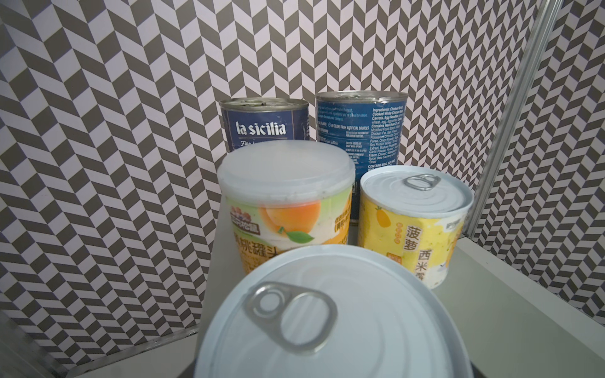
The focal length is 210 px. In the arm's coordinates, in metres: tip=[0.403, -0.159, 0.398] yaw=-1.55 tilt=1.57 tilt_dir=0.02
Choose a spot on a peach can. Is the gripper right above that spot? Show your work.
Peach can: pixel (286, 181)
Going straight down, the gripper lands at: (325, 329)
Offset right in the picture ≈ -0.016 m
Offset up in the picture ≈ 0.029 m
Picture right, in the arm's axes = (cos(yaw), sin(yaw)) = (cos(-1.55), sin(-1.55)) = (0.021, -1.000)
Picture up, in the arm's axes = (-sin(yaw), cos(yaw)) = (1.000, 0.021)
Move = offset right × picture right + offset up × picture up = -0.016 × (0.021, -1.000) + 0.029 × (1.000, 0.021) = (0.029, 0.017) m
Goal = tip + move = (0.403, -0.159) + (0.029, 0.017) = (0.432, -0.142) m
Length of the move = √(0.029² + 0.017²) = 0.034 m
Lined up (within 0.02 m)? 0.034 ≥ 0.02, so no
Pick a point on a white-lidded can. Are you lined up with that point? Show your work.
White-lidded can: pixel (331, 312)
Going straight down, the gripper lands at: (325, 329)
Offset right in the picture ≈ 0.003 m
Offset up in the picture ≈ -0.012 m (measured in the arm's xy plane; from this camera angle, the point appears above the landing spot)
Picture right, in the arm's axes = (cos(yaw), sin(yaw)) = (cos(-1.55), sin(-1.55)) = (0.021, -1.000)
Picture up, in the arm's axes = (-sin(yaw), cos(yaw)) = (1.000, 0.021)
Move = offset right × picture right + offset up × picture up = 0.003 × (0.021, -1.000) + (-0.012) × (1.000, 0.021) = (-0.012, -0.003) m
Goal = tip + move = (0.403, -0.159) + (-0.012, -0.003) = (0.391, -0.162) m
Length of the move = √((-0.012)² + (-0.003)²) = 0.012 m
Lined up (within 0.02 m)? 0.012 < 0.02, so yes
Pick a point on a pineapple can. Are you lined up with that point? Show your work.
Pineapple can: pixel (414, 205)
Going straight down, the gripper lands at: (325, 329)
Offset right in the picture ≈ 0.057 m
Offset up in the picture ≈ 0.058 m
Picture right, in the arm's axes = (cos(yaw), sin(yaw)) = (cos(-1.55), sin(-1.55)) = (0.021, -1.000)
Picture up, in the arm's axes = (-sin(yaw), cos(yaw)) = (1.000, 0.021)
Move = offset right × picture right + offset up × picture up = 0.057 × (0.021, -1.000) + 0.058 × (1.000, 0.021) = (0.059, -0.056) m
Goal = tip + move = (0.403, -0.159) + (0.059, -0.056) = (0.462, -0.215) m
Length of the move = √(0.059² + (-0.056)²) = 0.081 m
Lined up (within 0.02 m)? 0.081 ≥ 0.02, so no
